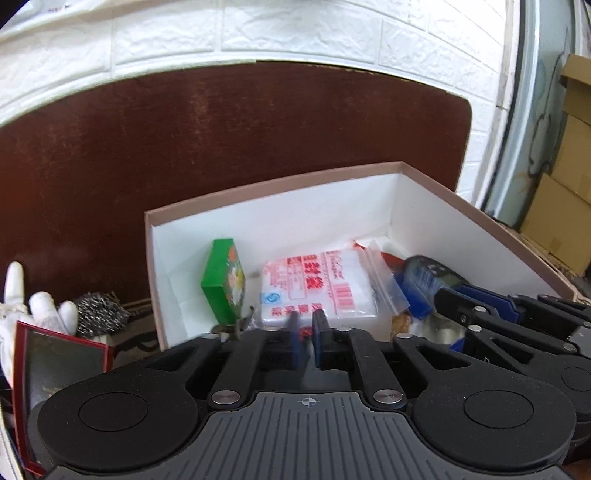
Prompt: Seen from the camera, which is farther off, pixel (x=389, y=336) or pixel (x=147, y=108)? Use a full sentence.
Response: Of pixel (x=389, y=336) and pixel (x=147, y=108), the camera is farther from pixel (x=389, y=336).

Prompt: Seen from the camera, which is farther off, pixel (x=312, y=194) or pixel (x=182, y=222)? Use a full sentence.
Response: Of pixel (x=312, y=194) and pixel (x=182, y=222), the camera is farther from pixel (x=312, y=194).

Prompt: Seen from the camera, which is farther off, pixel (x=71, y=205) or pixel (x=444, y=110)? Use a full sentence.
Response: Of pixel (x=71, y=205) and pixel (x=444, y=110), the camera is farther from pixel (x=444, y=110).

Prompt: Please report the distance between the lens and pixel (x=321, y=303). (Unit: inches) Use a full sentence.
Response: Pixel (x=321, y=303) is at a depth of 8.9 inches.

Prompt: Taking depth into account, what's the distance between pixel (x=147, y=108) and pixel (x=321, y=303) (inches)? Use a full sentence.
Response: Pixel (x=147, y=108) and pixel (x=321, y=303) sit about 8.6 inches from each other.

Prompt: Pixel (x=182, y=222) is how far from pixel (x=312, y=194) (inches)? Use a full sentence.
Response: The straight-line distance between pixel (x=312, y=194) and pixel (x=182, y=222) is 5.3 inches.

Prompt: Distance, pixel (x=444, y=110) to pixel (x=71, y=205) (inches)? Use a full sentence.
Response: Pixel (x=444, y=110) and pixel (x=71, y=205) sit about 18.2 inches from each other.

